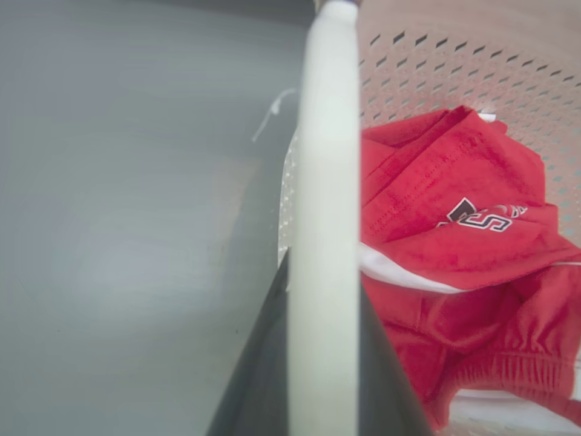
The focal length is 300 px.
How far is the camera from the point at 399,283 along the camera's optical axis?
16.2cm

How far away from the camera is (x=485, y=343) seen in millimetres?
148

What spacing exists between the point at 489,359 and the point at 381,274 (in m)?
0.07

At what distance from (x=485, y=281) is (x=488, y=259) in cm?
1.4

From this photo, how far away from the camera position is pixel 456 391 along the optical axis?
0.15m

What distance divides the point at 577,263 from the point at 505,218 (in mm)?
43

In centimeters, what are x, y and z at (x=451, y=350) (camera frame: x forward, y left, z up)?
(16.1, -9.5, -7.8)

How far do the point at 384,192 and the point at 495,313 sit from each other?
0.310 feet

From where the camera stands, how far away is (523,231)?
15.1 centimetres

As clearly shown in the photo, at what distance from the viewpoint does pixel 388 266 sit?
0.529ft

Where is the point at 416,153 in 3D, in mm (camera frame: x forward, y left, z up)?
(175, -77, 39)

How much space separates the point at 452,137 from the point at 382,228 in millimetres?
68

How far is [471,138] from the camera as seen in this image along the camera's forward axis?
165mm

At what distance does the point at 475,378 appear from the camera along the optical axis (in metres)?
0.14

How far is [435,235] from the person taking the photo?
161mm

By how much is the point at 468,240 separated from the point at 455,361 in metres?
0.07

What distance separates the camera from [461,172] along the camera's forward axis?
0.17 metres

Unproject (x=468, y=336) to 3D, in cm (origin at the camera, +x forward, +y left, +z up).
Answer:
(15.2, -9.9, -6.7)
